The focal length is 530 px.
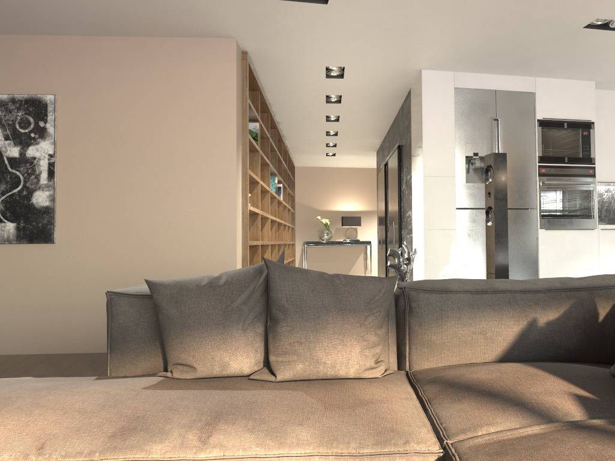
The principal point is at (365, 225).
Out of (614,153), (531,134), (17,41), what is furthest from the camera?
(614,153)

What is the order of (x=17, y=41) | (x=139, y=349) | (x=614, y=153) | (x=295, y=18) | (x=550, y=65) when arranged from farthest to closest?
(x=614, y=153) > (x=550, y=65) > (x=17, y=41) > (x=295, y=18) > (x=139, y=349)

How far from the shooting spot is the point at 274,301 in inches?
65.8

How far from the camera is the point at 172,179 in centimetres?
420

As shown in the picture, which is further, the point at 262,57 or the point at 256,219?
the point at 256,219

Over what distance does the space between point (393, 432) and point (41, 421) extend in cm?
86

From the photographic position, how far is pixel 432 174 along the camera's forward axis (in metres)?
5.07

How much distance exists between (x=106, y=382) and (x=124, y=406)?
0.29m

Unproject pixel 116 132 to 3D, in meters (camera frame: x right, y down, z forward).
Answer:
(-1.97, -0.74, 4.18)

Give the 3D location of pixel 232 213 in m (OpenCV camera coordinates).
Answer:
(-1.07, -0.09, 4.22)

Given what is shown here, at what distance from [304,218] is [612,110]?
7.03 metres

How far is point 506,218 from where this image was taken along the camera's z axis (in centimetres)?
253

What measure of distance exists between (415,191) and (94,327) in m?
3.18

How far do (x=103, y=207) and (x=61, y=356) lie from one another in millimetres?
1169

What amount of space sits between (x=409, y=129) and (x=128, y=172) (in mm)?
2915

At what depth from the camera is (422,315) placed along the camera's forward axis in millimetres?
1921

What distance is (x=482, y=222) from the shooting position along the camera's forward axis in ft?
17.0

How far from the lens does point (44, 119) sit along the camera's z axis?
412 cm

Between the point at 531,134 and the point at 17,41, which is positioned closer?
the point at 17,41

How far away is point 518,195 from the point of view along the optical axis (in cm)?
527

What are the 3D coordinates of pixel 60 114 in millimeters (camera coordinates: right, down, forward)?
(-2397, -873, 4159)

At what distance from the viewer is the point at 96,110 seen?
418 centimetres

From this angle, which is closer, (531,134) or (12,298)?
(12,298)
